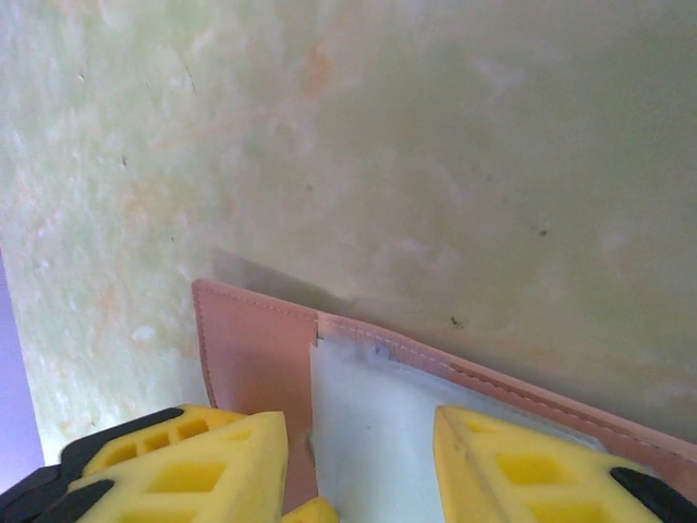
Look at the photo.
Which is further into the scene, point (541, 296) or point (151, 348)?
point (151, 348)
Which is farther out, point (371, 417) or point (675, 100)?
point (371, 417)
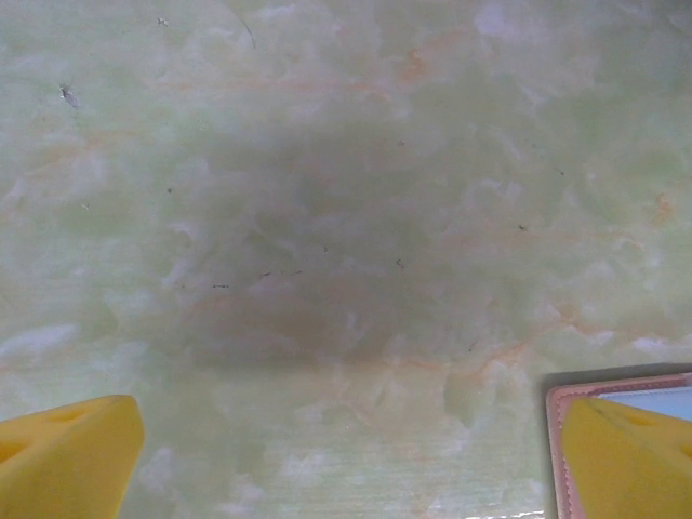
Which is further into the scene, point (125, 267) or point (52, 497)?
point (125, 267)
